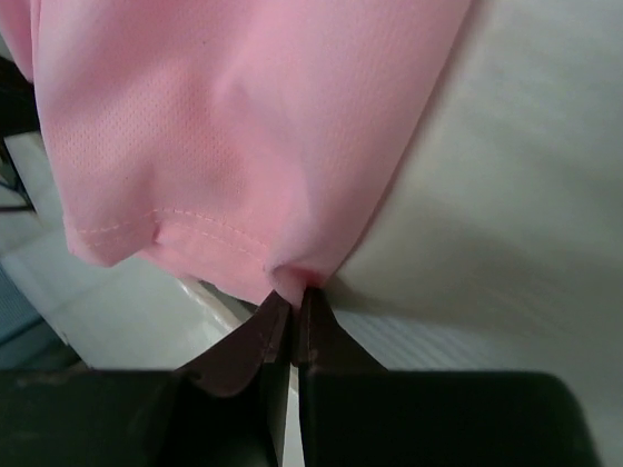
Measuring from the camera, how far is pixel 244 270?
0.512 ft

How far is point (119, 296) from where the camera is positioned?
0.34m

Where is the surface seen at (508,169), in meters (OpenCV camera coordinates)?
(0.038, -0.012, 0.083)

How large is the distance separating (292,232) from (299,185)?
0.01 meters

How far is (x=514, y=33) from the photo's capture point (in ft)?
0.23

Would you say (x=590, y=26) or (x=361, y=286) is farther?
(x=361, y=286)

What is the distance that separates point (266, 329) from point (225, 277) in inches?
2.63

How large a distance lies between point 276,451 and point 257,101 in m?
0.09

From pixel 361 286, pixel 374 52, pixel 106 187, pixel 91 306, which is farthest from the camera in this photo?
pixel 91 306

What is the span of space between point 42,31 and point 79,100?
0.03m

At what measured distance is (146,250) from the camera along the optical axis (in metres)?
0.18

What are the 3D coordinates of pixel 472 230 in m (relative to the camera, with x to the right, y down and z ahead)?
(0.035, -0.001, 0.096)

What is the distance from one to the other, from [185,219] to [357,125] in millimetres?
86

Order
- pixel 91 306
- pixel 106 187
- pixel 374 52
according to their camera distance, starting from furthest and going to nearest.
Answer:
pixel 91 306, pixel 106 187, pixel 374 52

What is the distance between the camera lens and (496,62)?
2.98 inches

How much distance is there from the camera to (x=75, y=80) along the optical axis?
5.48 inches

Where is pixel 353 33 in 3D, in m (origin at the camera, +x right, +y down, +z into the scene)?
(0.008, -0.040, 0.087)

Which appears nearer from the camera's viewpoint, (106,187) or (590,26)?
(590,26)

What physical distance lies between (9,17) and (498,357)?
223mm

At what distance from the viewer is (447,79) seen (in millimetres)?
83

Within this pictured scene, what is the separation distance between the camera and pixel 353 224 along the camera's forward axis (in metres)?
0.12

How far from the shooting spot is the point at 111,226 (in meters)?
0.16

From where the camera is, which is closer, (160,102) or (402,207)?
(402,207)
